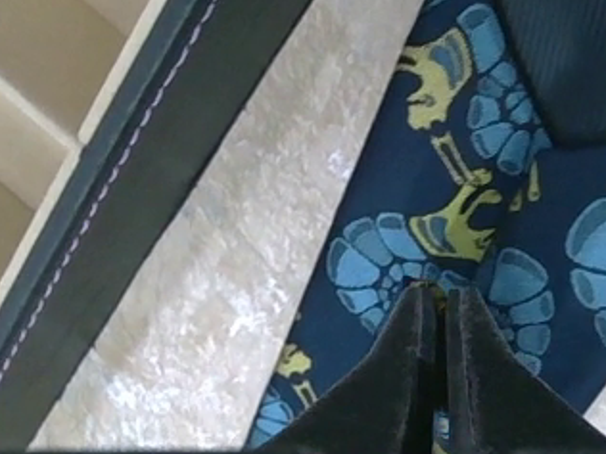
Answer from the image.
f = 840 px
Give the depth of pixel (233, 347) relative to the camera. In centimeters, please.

That's 22.6 cm.

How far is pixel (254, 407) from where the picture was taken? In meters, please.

Maybe 0.229 m.

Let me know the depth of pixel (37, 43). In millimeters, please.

182 mm.

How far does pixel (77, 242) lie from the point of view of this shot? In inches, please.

I'd say 7.0 in.

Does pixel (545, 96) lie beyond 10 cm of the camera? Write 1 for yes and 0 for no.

1

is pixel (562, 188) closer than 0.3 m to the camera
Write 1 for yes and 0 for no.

1

